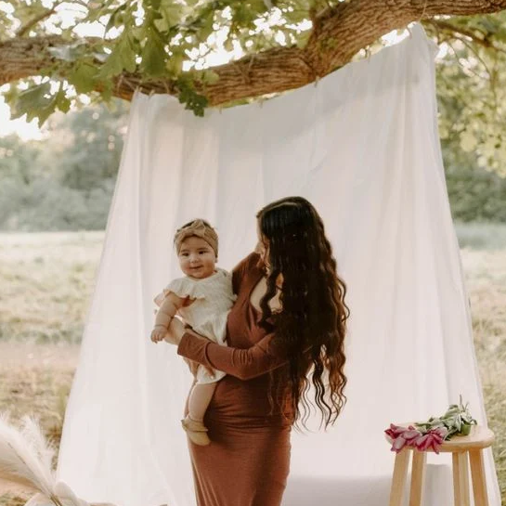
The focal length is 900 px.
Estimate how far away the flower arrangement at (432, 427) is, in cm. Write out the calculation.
Opposite edges: (390, 449), (476, 420)
Real size ≈ 27.4 cm
Apparent size = √((476 − 390)² + (449 − 420)²) = 91 px
Distance from the camera = focal length × real size ÷ apparent size = 900 × 27.4 ÷ 91 = 271.0 cm
